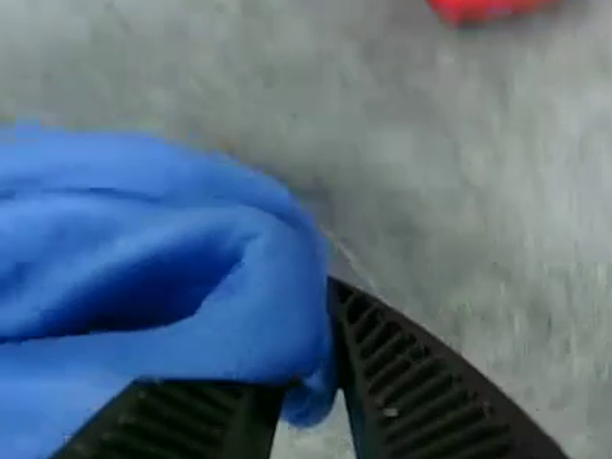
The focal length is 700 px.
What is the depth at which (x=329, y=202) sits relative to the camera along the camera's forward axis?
21.6 cm

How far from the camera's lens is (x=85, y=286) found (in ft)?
0.402

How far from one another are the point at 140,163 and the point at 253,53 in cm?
9.7

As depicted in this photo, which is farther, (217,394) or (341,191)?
(341,191)

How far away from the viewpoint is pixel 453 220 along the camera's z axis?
0.721 feet

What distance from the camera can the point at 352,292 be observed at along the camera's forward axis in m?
0.129

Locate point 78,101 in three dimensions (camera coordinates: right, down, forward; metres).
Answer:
(-0.067, -0.038, 0.210)

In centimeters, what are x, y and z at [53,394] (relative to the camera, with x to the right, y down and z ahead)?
(-3.8, 2.5, 11.1)

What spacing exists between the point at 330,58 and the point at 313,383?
12.2 cm

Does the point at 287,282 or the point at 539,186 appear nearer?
the point at 287,282

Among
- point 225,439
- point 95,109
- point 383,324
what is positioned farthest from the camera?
point 95,109

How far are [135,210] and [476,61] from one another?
13.8 centimetres

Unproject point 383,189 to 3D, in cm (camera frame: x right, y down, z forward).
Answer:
(2.4, -1.2, 21.8)

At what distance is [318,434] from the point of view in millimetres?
218

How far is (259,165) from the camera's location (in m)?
0.214

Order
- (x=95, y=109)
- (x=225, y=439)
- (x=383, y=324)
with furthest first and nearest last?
(x=95, y=109), (x=383, y=324), (x=225, y=439)

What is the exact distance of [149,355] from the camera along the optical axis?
0.352ft

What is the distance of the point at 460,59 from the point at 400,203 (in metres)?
0.050

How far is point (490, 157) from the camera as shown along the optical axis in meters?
0.221

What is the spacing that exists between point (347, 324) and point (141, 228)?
1.51 inches

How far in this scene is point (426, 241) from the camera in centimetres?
21.9

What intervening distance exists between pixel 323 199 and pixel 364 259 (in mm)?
23

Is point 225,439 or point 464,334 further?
point 464,334
